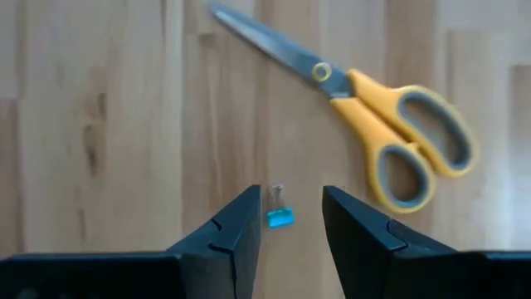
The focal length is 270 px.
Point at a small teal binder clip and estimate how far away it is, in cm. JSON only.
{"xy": [280, 216], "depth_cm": 16.6}
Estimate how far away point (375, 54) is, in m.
0.176
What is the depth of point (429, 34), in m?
0.180
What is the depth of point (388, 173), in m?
0.176
